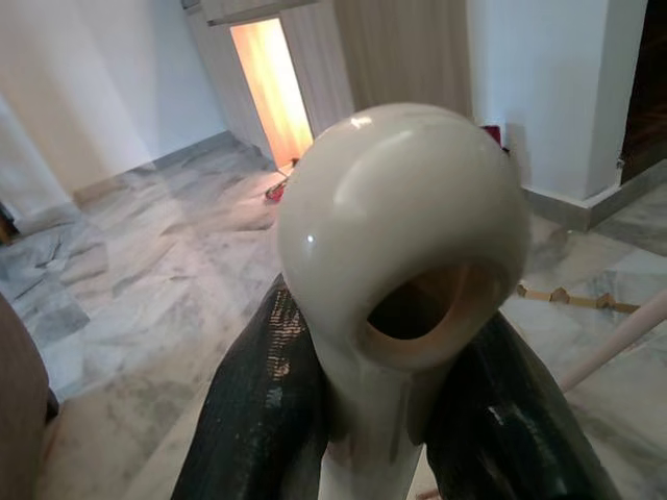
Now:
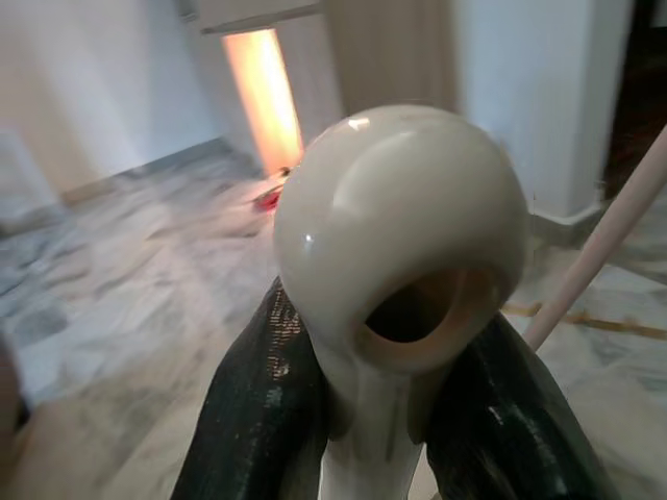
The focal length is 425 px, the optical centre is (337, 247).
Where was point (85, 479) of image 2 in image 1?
[115, 472]
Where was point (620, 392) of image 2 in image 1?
[647, 375]
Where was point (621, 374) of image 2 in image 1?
[647, 357]
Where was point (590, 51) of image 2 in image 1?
[610, 28]
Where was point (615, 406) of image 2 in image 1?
[642, 390]
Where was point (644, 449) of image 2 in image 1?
out of view
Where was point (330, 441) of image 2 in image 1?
on the gripper
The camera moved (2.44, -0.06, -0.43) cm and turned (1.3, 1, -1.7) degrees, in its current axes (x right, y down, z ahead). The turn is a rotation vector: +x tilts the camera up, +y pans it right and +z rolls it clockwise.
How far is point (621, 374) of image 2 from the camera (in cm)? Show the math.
In image 1: (647, 357)
Lens distortion: small
Without the rotation = (647, 357) rotated by (-1.3, -1, 1.7) degrees = (634, 375)
Disparity in x = 634 - 621 = 13 px
Pixels from centre = 634 - 337 = 297 px
Depth = (focal length * move right - pixels from centre * move ahead) / disparity = (425 * 2.44 - 297 * (-0.43)) / 13 = (1037 - (-127.71)) / 13 = 1164.71 / 13 = 89.6 cm
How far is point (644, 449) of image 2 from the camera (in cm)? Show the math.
In image 1: out of view, so can't triangulate
Estimated depth: about 83.1 cm
